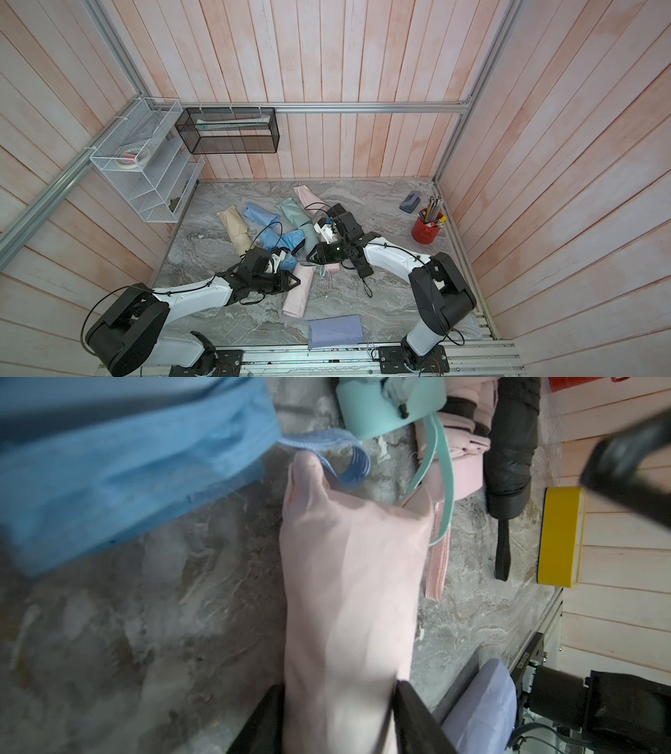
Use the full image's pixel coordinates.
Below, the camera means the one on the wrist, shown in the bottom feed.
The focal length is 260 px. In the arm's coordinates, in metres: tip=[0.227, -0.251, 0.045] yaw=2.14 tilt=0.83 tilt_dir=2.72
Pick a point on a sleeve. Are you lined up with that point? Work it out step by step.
Sleeve: at (349, 568)
Spot straight below the gripper: (340, 694)
Gap right in the image ≈ -0.011 m, ignoring height (the point only appears right of the landing spot because of the viewpoint)
Gap up in the image ≈ 0.045 m
Image right, in the arm's axes = (cos(yaw), sin(yaw)) = (cos(2.14), sin(2.14)) = (-0.539, 0.842)
Image up, in the arm's axes = (-sin(yaw), cos(yaw)) = (-0.842, -0.539)
Move = gap right × image right + gap up × image up = -0.011 × (-0.539, 0.842) + 0.045 × (-0.842, -0.539) = (-0.032, -0.034) m
Target = tip + move = (0.227, -0.251) + (-0.032, -0.034) = (0.195, -0.285) m
Distance to move = √((-0.032)² + (-0.034)²) = 0.047 m
Lined up (within 0.02 m)? 0.047 ≥ 0.02, so no
